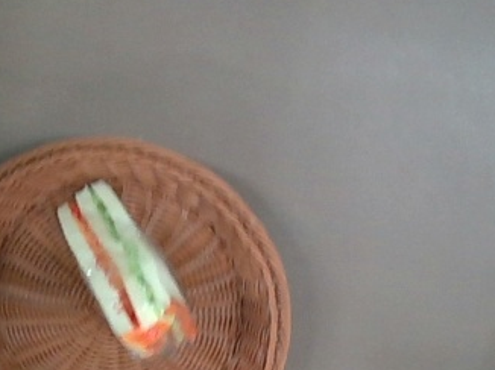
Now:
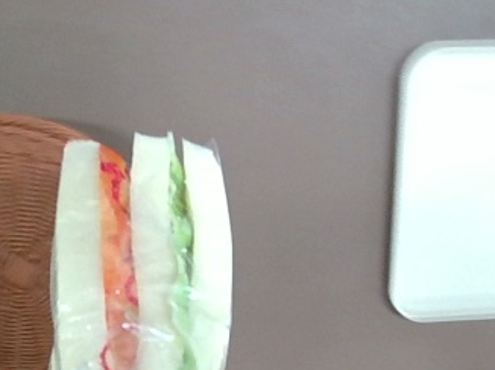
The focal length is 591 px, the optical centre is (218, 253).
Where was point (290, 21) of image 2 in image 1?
[468, 120]
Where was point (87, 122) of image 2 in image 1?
[226, 171]
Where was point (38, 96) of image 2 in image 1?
[184, 132]
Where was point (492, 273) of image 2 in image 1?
out of view
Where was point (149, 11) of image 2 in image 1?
[325, 74]
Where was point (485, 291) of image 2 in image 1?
out of view
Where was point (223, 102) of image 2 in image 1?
[375, 185]
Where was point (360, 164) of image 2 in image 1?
out of view
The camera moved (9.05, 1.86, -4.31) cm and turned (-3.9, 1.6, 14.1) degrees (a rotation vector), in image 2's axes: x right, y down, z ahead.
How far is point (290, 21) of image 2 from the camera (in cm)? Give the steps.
Match in image 1: (468, 120)
Lens distortion: small
Without the rotation = (468, 120) rotated by (3.9, -1.6, -14.1) degrees = (409, 23)
Parallax in x = 409 − 290 = 119 px
Pixels from centre = 409 − 218 = 191 px
Depth = (focal length × move right − pixels from centre × move ahead) / parallax = (591 × 9.05 − 191 × (-4.31)) / 119 = (5348.55 − (-823.21)) / 119 = 6171.76 / 119 = 51.9 cm
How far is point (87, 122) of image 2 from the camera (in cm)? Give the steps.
Match in image 1: (226, 171)
Lens distortion: small
Without the rotation = (226, 171) rotated by (3.9, -1.6, -14.1) degrees = (184, 132)
Parallax in x = 184 − 87 = 97 px
Pixels from centre = 184 − 218 = -34 px
Depth = (focal length × move right − pixels from centre × move ahead) / parallax = (591 × 9.05 − (-34) × (-4.31)) / 97 = (5348.55 − 146.54) / 97 = 5202.01 / 97 = 53.6 cm
